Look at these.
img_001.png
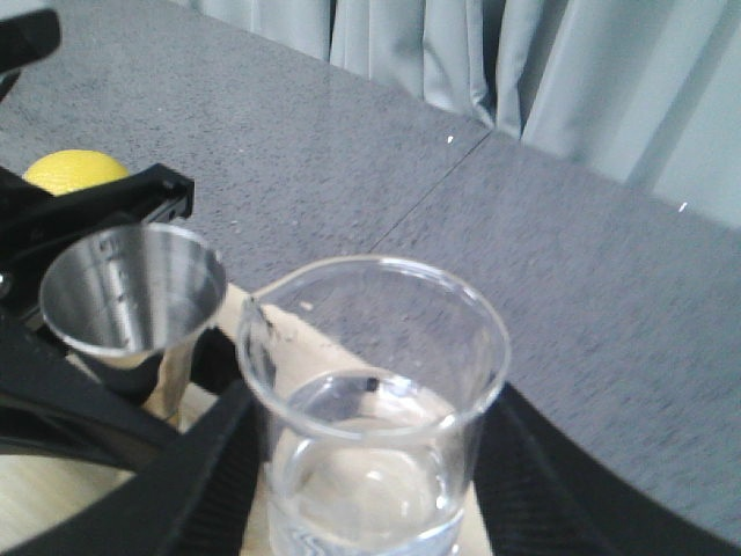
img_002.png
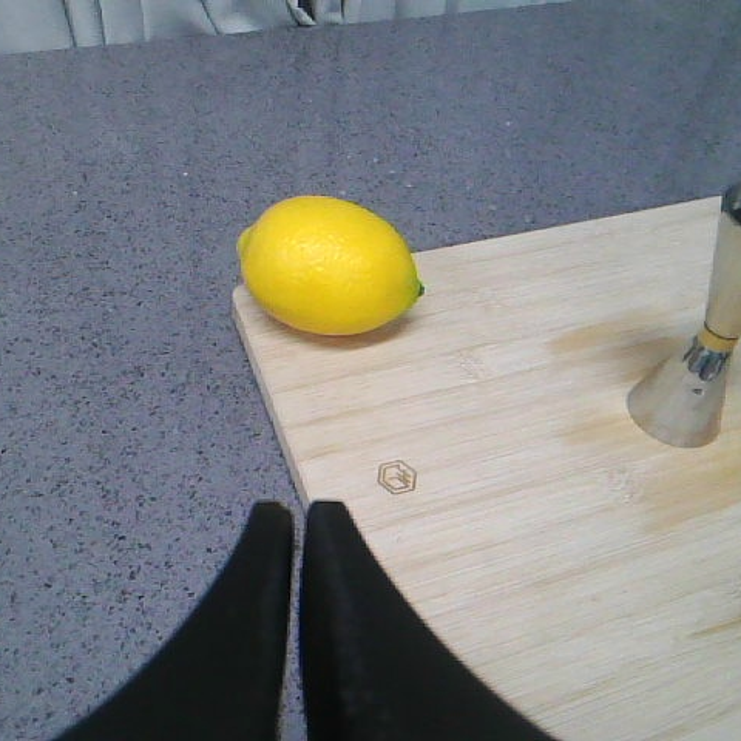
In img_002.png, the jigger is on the right.
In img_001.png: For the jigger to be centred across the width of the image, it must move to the right.
